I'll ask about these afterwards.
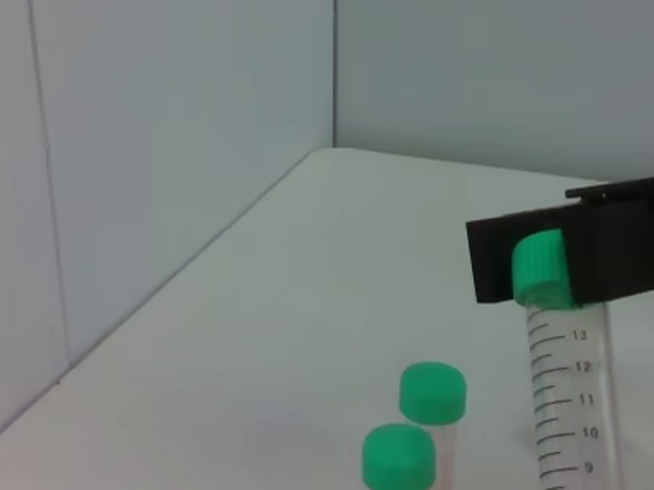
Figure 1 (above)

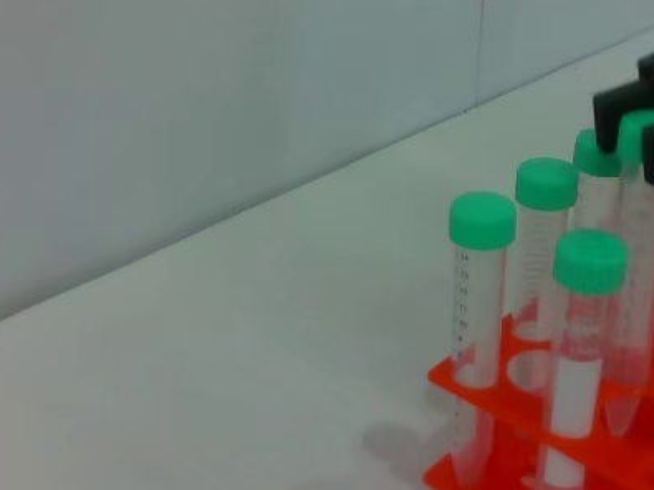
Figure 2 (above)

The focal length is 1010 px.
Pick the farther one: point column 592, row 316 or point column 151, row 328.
point column 151, row 328

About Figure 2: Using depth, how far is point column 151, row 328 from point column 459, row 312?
0.18 metres

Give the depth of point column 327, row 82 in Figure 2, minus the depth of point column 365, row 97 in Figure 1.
-0.23 metres

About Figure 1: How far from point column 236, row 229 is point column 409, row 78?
0.20 metres

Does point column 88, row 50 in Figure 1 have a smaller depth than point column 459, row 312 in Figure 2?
no

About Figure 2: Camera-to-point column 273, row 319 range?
0.46 metres

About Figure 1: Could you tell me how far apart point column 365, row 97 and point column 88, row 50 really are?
0.35 metres

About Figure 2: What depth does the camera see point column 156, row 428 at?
0.40 metres

